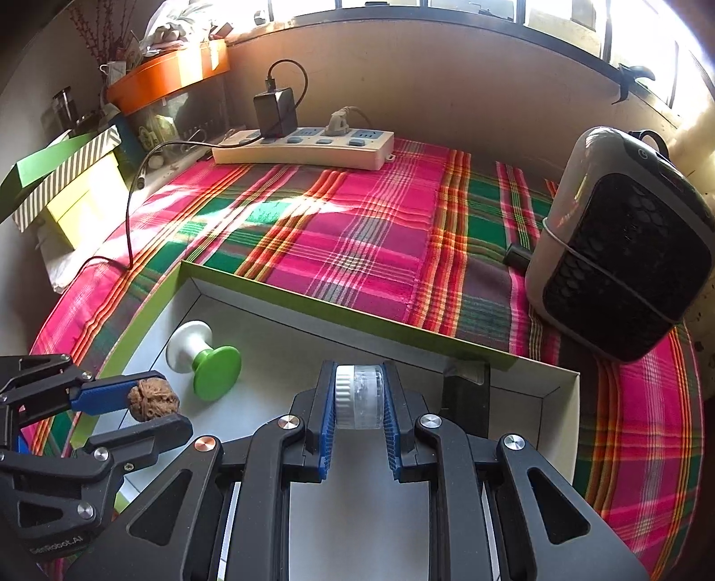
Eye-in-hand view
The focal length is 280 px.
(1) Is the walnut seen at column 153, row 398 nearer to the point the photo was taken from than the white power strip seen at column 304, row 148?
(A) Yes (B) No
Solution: (A)
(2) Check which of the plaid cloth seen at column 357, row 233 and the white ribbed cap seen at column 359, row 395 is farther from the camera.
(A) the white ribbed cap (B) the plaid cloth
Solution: (B)
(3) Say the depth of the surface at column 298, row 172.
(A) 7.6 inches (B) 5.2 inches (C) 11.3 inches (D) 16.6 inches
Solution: (C)
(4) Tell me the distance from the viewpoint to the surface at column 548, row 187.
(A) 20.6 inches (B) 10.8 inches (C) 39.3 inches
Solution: (B)
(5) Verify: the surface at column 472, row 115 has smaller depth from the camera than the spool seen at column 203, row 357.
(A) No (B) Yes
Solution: (A)
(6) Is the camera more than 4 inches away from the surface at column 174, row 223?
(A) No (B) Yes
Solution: (B)
